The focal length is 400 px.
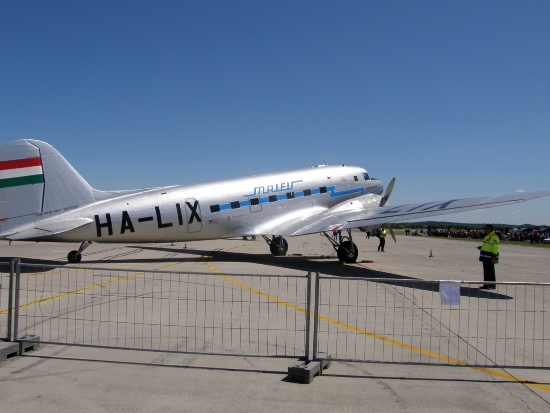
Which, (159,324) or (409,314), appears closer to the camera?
(159,324)

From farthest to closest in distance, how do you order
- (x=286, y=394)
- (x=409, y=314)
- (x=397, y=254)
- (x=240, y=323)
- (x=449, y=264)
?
1. (x=397, y=254)
2. (x=449, y=264)
3. (x=409, y=314)
4. (x=240, y=323)
5. (x=286, y=394)

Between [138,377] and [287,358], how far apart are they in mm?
1971

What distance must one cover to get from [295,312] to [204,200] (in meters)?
10.4

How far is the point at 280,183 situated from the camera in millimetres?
19951

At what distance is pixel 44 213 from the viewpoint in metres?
14.8

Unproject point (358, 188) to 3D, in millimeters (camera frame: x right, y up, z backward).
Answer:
(4575, 980, -22102)

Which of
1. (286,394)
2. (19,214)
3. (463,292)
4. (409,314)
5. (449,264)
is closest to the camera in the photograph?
(286,394)

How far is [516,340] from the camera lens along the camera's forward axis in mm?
7027

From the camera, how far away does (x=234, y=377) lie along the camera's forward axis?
16.9 ft

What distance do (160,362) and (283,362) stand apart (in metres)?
1.71

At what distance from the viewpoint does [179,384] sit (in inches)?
193

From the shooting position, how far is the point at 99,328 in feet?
22.7

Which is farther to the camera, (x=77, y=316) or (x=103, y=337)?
(x=77, y=316)

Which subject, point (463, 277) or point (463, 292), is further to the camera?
point (463, 277)

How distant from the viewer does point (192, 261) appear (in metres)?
18.4

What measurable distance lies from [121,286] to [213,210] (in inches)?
293

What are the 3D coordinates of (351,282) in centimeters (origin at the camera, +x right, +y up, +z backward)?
(249, -247, -1311)

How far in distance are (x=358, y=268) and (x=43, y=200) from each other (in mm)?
12642

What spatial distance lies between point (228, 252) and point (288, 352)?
18368mm

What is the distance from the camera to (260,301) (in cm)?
942

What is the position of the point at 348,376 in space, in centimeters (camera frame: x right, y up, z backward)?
(97, -223, -531)

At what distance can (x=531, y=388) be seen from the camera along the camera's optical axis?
505 centimetres
